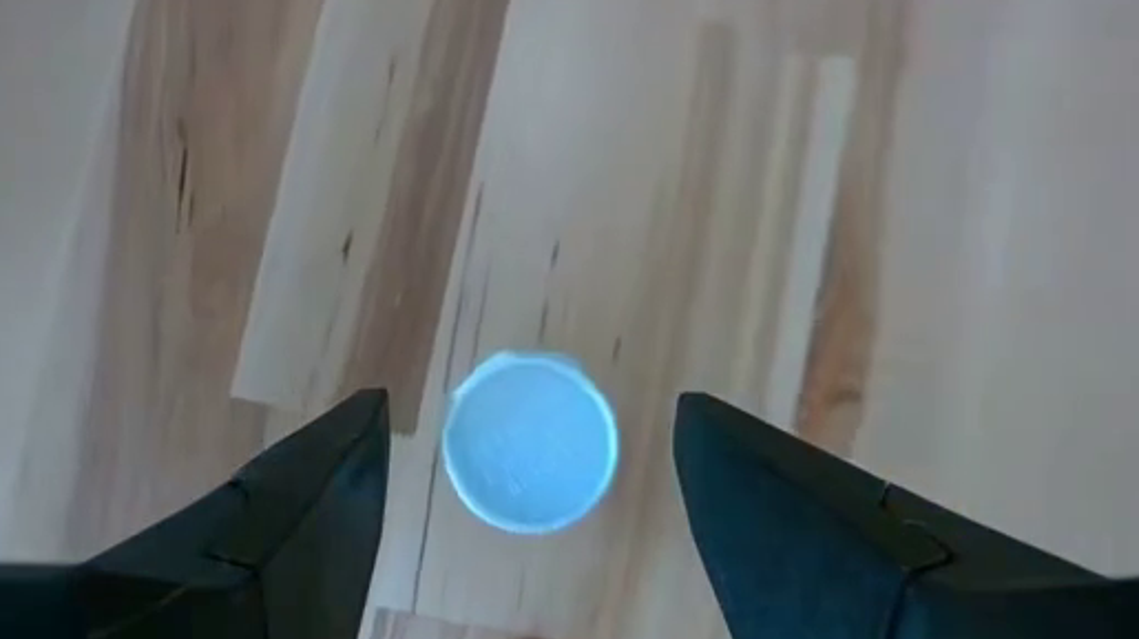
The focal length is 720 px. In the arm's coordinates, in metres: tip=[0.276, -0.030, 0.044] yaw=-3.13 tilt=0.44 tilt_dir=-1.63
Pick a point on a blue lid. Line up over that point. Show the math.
Blue lid: pixel (529, 441)
Going straight down, the gripper lands at: (546, 427)
Gap right in the image ≈ -0.003 m
Gap up in the image ≈ -0.002 m
Image right, in the arm's axes = (cos(yaw), sin(yaw)) = (cos(-3.13), sin(-3.13)) = (-1.000, -0.012)
Image up, in the arm's axes = (-sin(yaw), cos(yaw)) = (0.012, -1.000)
Move = gap right × image right + gap up × image up = -0.003 × (-1.000, -0.012) + (-0.002) × (0.012, -1.000) = (0.003, 0.002) m
Goal = tip + move = (0.276, -0.030) + (0.003, 0.002) = (0.279, -0.028) m
Length of the move = √(0.003² + 0.002²) = 0.004 m
Lined up already (within 0.02 m)? 0.004 < 0.02, so yes
